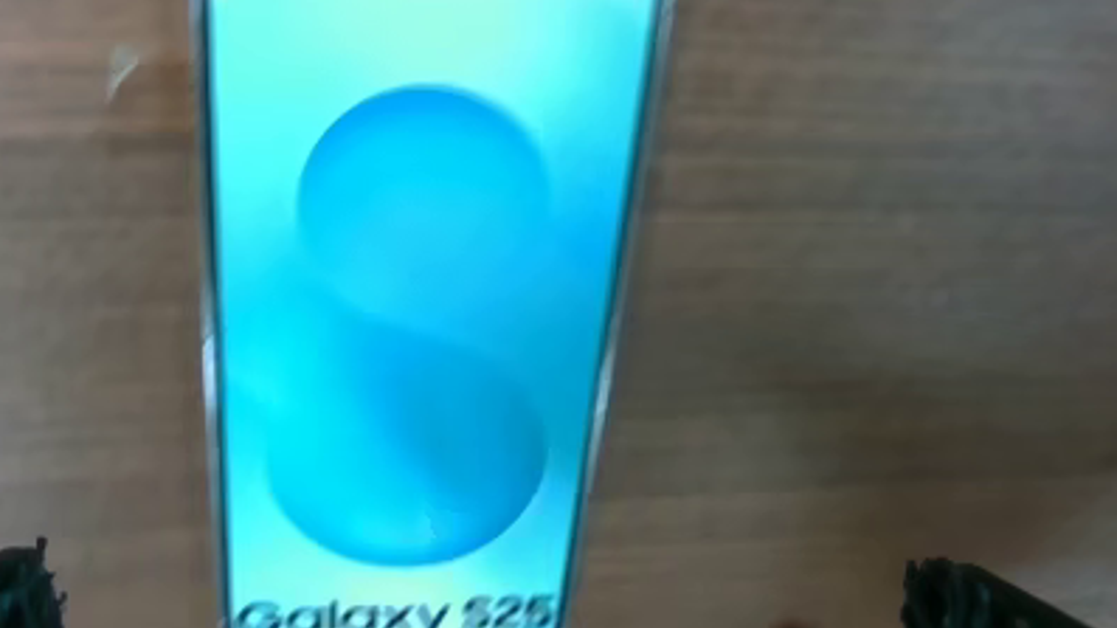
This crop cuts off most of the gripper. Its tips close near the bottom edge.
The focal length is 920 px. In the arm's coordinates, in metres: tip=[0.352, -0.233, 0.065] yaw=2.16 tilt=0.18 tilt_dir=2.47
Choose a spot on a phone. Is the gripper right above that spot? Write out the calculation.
Phone: at (431, 43)
Spot straight below the gripper: (426, 312)
Error right in the image ≈ 0.001 m
Error up in the image ≈ 0.047 m
Image right, in the arm's axes = (cos(yaw), sin(yaw)) = (cos(2.16), sin(2.16)) = (-0.556, 0.831)
Image up, in the arm's axes = (-sin(yaw), cos(yaw)) = (-0.831, -0.556)
Move = error right * image right + error up * image up = 0.001 * (-0.556, 0.831) + 0.047 * (-0.831, -0.556) = (-0.040, -0.025) m
Target = tip + move = (0.352, -0.233) + (-0.040, -0.025) = (0.312, -0.258) m
Distance to move = sqrt((-0.040)^2 + (-0.025)^2) = 0.047 m
Lined up (within 0.02 m)? 0.047 >= 0.02, so no
